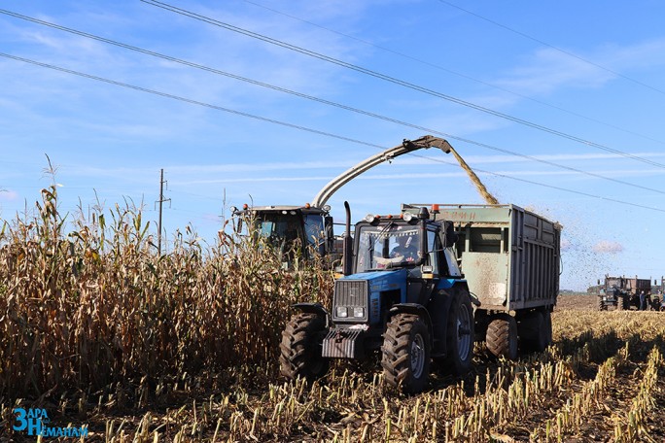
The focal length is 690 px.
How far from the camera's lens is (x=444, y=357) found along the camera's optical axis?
27.1 ft

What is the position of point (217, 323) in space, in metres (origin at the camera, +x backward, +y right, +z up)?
(-8.53, -1.43, -1.26)

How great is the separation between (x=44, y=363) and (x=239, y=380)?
2021 mm

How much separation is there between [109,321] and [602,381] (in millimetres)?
5617

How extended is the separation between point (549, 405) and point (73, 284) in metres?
5.10

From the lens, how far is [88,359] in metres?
7.11

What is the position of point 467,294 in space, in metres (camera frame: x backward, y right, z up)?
(-9.05, 1.78, -0.97)

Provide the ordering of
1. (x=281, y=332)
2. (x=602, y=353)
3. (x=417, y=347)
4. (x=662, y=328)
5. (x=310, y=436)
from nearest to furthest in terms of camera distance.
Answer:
1. (x=310, y=436)
2. (x=417, y=347)
3. (x=281, y=332)
4. (x=602, y=353)
5. (x=662, y=328)

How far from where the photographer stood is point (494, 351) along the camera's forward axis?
10.4 metres

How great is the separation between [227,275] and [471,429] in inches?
169

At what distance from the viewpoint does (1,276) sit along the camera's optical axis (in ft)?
22.4

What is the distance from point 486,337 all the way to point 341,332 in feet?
12.5

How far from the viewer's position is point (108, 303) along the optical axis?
7.36 m

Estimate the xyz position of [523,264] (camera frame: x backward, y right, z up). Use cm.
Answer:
(-1144, 319, -72)

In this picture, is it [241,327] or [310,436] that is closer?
[310,436]

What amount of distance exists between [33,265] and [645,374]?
297 inches

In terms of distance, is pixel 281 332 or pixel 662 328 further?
pixel 662 328

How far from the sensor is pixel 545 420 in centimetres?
646

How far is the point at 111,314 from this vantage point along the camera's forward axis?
7.39 m

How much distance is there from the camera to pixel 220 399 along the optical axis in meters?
6.99

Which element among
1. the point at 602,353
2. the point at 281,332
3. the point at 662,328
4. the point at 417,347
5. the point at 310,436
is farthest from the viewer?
the point at 662,328

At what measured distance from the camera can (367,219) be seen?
28.8 ft

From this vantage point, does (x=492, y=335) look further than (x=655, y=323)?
No
